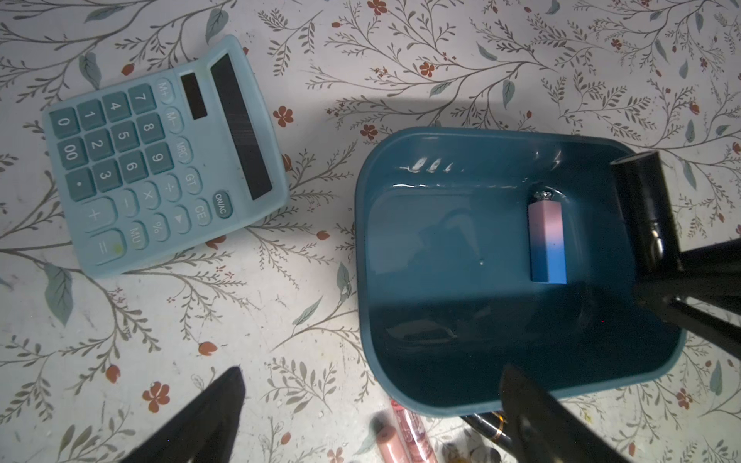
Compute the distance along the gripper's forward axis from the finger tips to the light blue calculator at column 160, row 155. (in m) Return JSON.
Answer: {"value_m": 0.117}
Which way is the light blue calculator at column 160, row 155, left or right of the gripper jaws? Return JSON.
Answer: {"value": "left"}
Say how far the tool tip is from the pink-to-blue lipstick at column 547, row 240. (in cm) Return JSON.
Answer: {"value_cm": 20.4}
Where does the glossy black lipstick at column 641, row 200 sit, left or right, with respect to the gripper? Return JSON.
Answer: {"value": "right"}
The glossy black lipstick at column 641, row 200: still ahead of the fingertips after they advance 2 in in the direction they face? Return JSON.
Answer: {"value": true}
